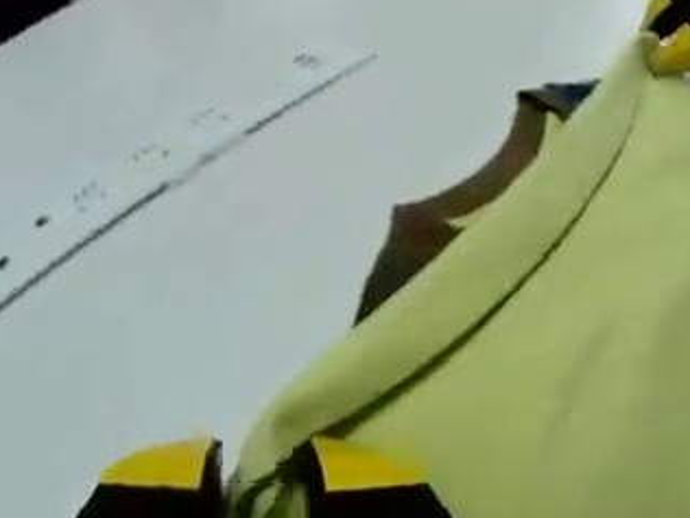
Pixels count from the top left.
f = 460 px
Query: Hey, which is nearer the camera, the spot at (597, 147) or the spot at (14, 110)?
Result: the spot at (597, 147)
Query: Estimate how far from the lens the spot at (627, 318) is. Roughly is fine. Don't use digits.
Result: fifteen centimetres
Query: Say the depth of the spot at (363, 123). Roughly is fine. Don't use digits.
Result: twenty-five centimetres
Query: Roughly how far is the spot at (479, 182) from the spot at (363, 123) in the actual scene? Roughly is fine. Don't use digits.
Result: eight centimetres
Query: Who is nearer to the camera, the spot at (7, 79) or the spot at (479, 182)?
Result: the spot at (479, 182)
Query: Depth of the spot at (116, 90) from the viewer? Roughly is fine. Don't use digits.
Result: thirty-two centimetres
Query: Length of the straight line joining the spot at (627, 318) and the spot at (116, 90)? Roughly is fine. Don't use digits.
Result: thirty-six centimetres
